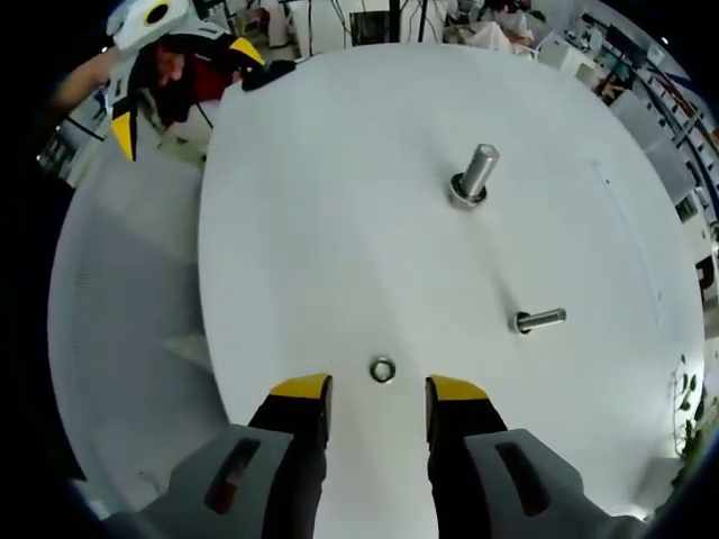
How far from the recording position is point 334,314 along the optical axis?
177 millimetres

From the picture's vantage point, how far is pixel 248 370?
0.17 meters

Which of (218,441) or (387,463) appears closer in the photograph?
(218,441)

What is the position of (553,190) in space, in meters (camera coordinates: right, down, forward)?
(0.220, -0.100, 0.207)

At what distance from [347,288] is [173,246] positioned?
19.5 cm

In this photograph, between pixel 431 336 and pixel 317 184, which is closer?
pixel 431 336

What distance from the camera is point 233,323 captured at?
17.7 cm

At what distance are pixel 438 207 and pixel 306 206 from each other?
0.12 m

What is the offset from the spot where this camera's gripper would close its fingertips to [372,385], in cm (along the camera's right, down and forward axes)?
(-0.1, 1.9, 3.5)

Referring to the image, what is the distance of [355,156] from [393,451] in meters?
0.27

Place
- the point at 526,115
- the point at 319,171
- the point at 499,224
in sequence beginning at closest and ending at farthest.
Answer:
1. the point at 499,224
2. the point at 319,171
3. the point at 526,115

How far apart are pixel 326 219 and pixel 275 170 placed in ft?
0.30

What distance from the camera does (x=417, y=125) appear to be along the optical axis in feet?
0.78

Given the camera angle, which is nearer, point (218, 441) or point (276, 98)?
point (218, 441)

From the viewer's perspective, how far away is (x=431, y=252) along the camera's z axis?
0.620 feet

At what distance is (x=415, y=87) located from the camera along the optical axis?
267mm

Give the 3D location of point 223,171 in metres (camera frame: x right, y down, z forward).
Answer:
(-0.175, -0.125, 0.231)

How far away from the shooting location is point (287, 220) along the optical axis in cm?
20.3

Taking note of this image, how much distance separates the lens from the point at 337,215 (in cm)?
20.2

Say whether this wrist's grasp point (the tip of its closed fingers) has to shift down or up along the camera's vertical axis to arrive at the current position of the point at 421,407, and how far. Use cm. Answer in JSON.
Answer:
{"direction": "down", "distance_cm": 3.6}

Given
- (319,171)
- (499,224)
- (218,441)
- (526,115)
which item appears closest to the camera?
(218,441)

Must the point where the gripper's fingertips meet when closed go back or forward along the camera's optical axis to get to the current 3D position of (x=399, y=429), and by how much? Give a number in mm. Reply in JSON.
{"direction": "forward", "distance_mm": 24}

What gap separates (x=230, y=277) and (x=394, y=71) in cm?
39.1

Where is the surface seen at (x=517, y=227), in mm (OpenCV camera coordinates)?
(143, -45, 194)

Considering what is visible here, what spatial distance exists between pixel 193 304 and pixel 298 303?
0.12m

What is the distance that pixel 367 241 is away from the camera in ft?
0.64

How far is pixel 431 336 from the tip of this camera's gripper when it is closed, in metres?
0.06
